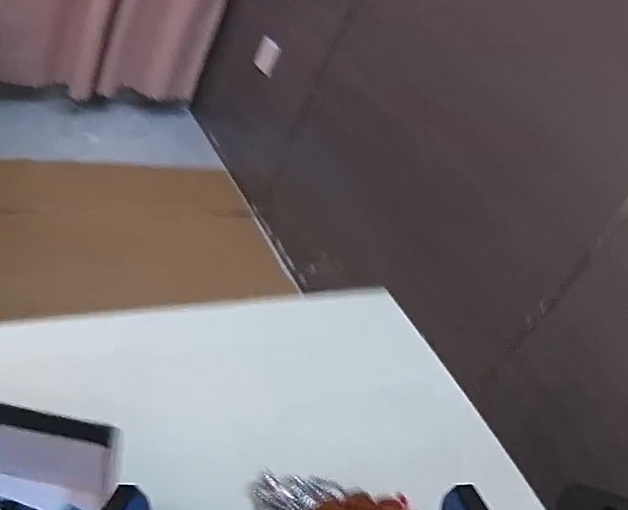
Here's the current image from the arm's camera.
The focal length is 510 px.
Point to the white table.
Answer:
(288, 378)
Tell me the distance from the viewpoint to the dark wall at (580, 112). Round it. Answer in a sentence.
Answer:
In camera coordinates, the dark wall at (580, 112) has a depth of 64 cm.
